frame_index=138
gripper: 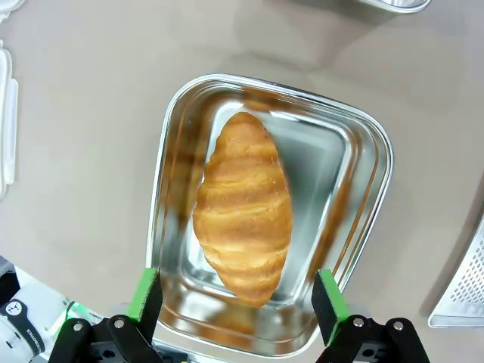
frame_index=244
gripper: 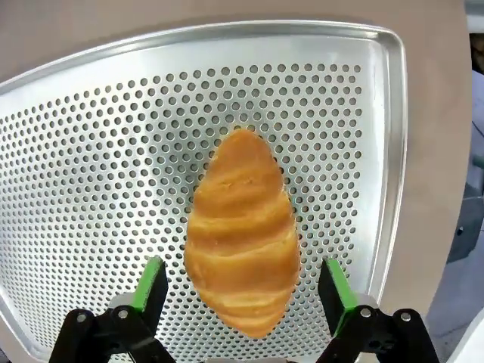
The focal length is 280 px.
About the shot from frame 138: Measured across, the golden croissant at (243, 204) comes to 64 mm.
